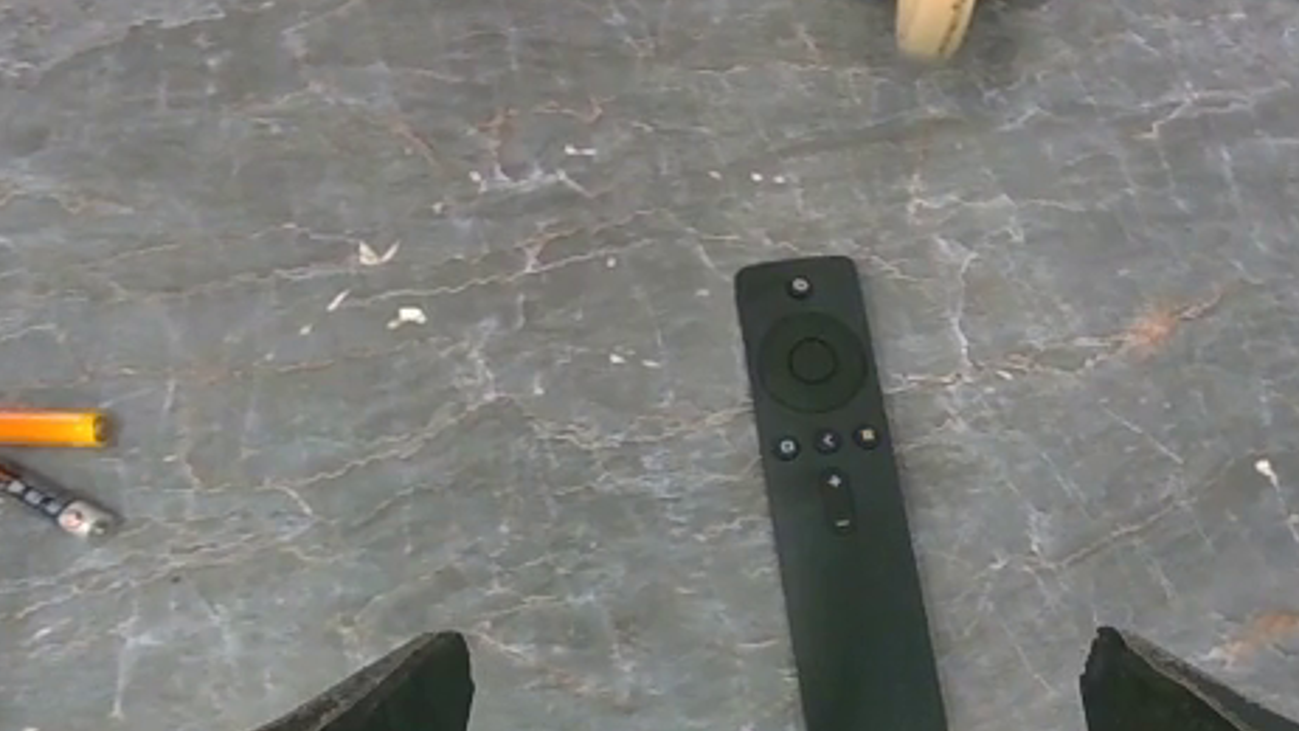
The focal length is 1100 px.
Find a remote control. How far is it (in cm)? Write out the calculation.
Location: (864, 659)
Opposite edges: (771, 519), (901, 498)
Size in the image = sqrt((901 - 771)**2 + (519 - 498)**2) = 132 px
Actual size ~ 3.8 cm
Distance = focal length * actual size / size in the image = 1100 * 3.8 / 132 = 31.7 cm
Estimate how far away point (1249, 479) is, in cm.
33.8
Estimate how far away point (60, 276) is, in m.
0.332
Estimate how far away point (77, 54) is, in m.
0.353
